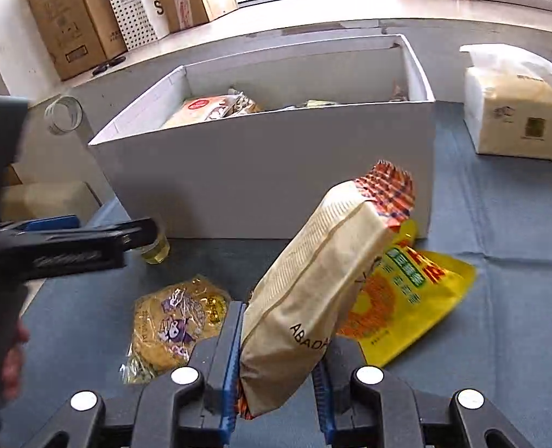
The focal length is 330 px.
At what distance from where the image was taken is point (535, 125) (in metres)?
0.265

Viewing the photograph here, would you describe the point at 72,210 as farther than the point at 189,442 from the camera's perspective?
Yes

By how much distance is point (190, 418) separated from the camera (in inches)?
2.54

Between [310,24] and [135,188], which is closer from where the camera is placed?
[135,188]

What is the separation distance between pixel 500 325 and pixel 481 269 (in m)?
0.050

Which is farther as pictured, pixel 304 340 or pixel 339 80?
pixel 339 80

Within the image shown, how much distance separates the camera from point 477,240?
0.240 m

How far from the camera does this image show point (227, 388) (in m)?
0.070

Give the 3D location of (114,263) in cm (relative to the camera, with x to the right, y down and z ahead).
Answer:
(-9.1, 2.2, 17.3)

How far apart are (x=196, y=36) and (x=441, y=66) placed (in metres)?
0.455

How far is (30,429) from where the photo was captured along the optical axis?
0.617ft

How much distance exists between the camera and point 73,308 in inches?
11.25

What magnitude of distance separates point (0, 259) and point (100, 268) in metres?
0.060

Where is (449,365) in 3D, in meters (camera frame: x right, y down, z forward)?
(0.109, 0.089, 0.177)

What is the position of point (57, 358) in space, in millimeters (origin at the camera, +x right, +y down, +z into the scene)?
(-201, 124, 242)

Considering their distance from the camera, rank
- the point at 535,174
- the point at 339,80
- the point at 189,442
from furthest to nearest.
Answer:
the point at 339,80, the point at 535,174, the point at 189,442

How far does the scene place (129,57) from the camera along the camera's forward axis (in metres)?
0.641

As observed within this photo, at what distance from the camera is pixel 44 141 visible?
742mm

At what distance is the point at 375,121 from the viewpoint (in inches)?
7.76

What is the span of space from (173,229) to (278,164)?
14.0 centimetres

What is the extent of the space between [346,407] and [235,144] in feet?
0.648

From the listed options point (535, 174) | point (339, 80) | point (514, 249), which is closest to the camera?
point (514, 249)

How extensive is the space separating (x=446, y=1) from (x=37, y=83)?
105.2 cm
